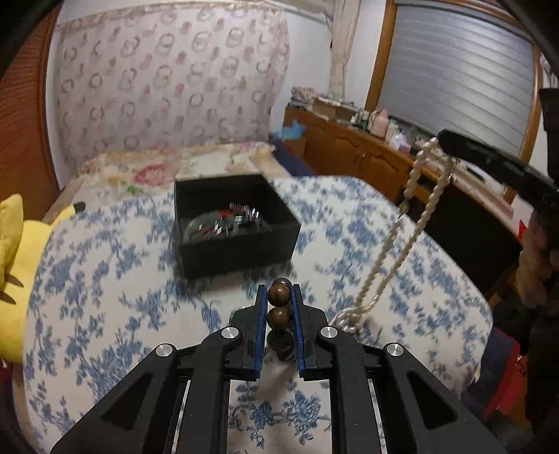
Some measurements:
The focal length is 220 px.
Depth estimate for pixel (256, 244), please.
I'd estimate 8.6 inches.
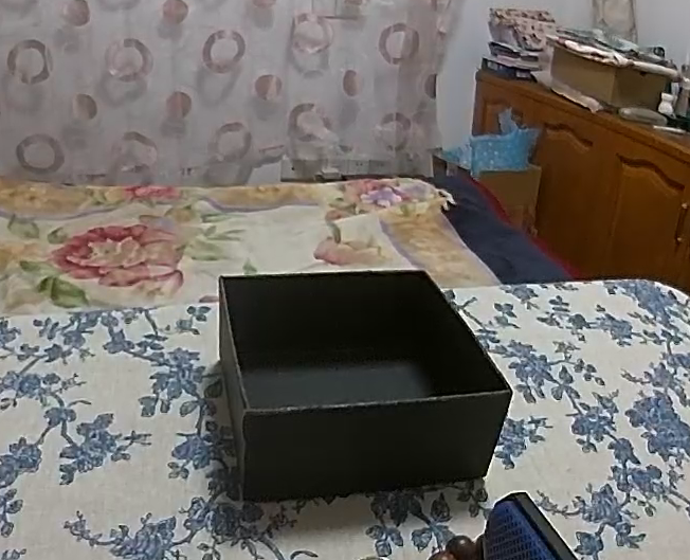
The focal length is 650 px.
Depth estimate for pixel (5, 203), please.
I'd estimate 50.5 inches.
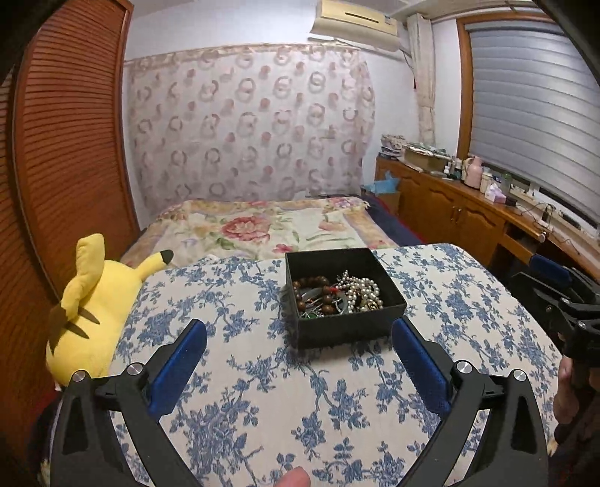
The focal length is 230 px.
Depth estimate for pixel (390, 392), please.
I'd estimate 8.0 inches.
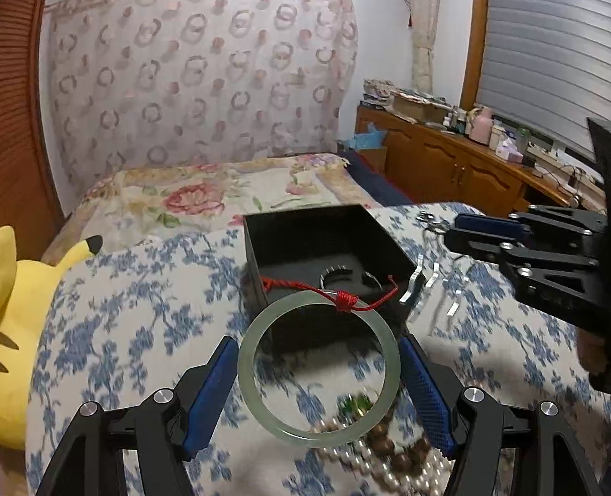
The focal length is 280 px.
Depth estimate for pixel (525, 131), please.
I'd estimate 45.1 inches.
